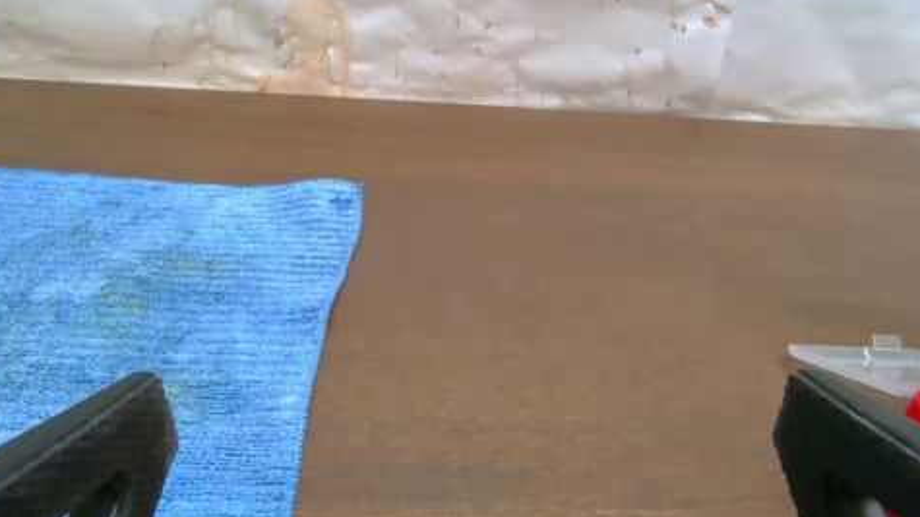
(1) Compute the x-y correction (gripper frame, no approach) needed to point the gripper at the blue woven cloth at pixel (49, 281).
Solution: 247 millimeters to the left, then 136 millimeters down
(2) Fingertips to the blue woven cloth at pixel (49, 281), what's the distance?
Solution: roughly 348 millimeters
